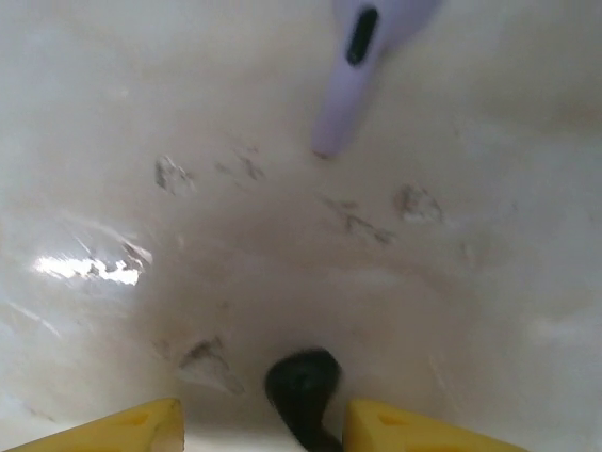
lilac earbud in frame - yes
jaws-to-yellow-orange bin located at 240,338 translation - not in frame
